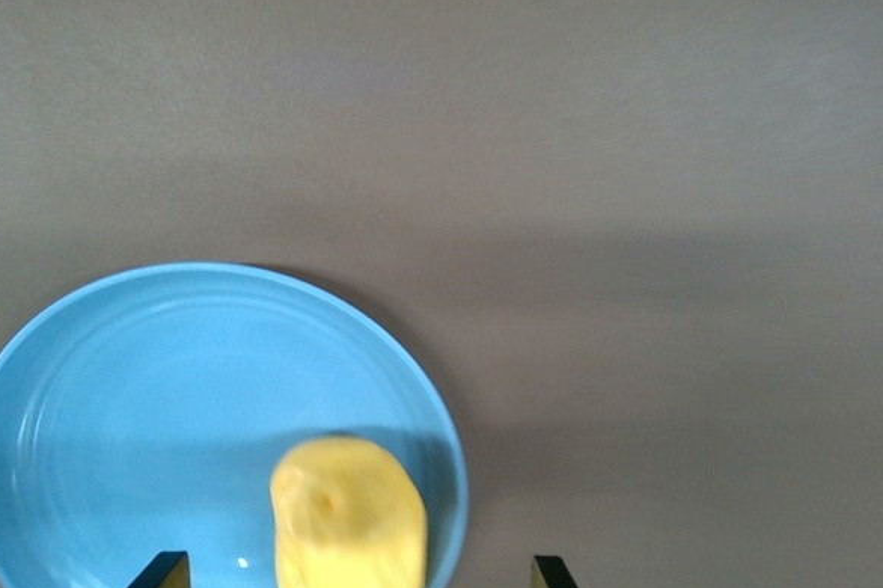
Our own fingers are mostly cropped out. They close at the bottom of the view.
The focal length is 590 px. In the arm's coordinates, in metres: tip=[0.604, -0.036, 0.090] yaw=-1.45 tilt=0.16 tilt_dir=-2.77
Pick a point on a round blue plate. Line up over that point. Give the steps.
Round blue plate: pixel (116, 430)
Where the gripper would land: (368, 469)
Offset right in the image ≈ -0.107 m
Offset up in the image ≈ 0.006 m
Image right, in the arm's axes = (cos(yaw), sin(yaw)) = (cos(-1.45), sin(-1.45)) = (0.121, -0.993)
Image up, in the arm's axes = (-sin(yaw), cos(yaw)) = (0.993, 0.121)
Move = offset right × image right + offset up × image up = -0.107 × (0.121, -0.993) + 0.006 × (0.993, 0.121) = (-0.007, 0.107) m
Goal = tip + move = (0.604, -0.036) + (-0.007, 0.107) = (0.597, 0.071) m
Distance to move = √((-0.007)² + 0.107²) = 0.107 m
Lined up already (within 0.02 m)? 0.107 ≥ 0.02, so no
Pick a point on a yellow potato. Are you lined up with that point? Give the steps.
Yellow potato: pixel (351, 543)
Where the gripper would land: (368, 469)
Offset right in the image ≈ -0.007 m
Offset up in the image ≈ -0.022 m
Image right, in the arm's axes = (cos(yaw), sin(yaw)) = (cos(-1.45), sin(-1.45)) = (0.121, -0.993)
Image up, in the arm's axes = (-sin(yaw), cos(yaw)) = (0.993, 0.121)
Move = offset right × image right + offset up × image up = -0.007 × (0.121, -0.993) + (-0.022) × (0.993, 0.121) = (-0.023, 0.004) m
Goal = tip + move = (0.604, -0.036) + (-0.023, 0.004) = (0.581, -0.032) m
Distance to move = √((-0.023)² + 0.004²) = 0.023 m
Lined up (within 0.02 m)? 0.023 ≥ 0.02, so no
